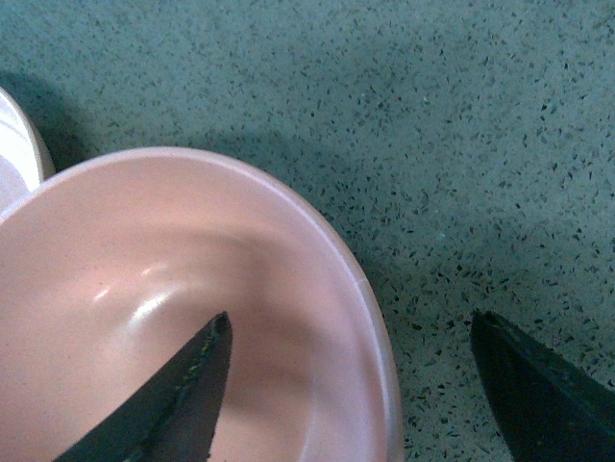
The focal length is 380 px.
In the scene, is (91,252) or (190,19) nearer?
(91,252)

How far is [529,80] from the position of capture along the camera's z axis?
143mm

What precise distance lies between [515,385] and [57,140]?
22.3cm

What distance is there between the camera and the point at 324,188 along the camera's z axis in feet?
0.503

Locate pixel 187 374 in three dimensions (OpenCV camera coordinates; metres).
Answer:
(-0.024, 0.028, 0.077)

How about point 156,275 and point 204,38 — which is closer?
point 156,275

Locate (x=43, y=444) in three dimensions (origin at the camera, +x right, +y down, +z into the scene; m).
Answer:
(-0.088, 0.069, 0.126)

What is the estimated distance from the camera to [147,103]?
186 millimetres

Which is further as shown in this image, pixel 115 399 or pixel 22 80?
pixel 22 80

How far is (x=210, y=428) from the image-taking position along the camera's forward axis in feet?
0.286

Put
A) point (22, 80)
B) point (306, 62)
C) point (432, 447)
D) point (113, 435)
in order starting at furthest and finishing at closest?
1. point (22, 80)
2. point (306, 62)
3. point (432, 447)
4. point (113, 435)

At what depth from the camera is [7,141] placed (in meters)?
0.180

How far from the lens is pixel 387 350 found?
80mm

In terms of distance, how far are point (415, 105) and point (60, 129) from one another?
0.582 ft

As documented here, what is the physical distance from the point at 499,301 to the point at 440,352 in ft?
0.086

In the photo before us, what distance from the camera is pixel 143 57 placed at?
0.194 m

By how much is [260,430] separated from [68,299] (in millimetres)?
83

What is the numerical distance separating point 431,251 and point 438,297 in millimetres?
16

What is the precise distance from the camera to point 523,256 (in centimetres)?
12.9

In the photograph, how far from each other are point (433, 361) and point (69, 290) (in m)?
0.130

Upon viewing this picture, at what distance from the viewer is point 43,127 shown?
0.200m

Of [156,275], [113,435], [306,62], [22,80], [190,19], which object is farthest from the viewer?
[22,80]

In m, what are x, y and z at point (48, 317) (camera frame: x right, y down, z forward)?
(-0.091, 0.028, 0.132)
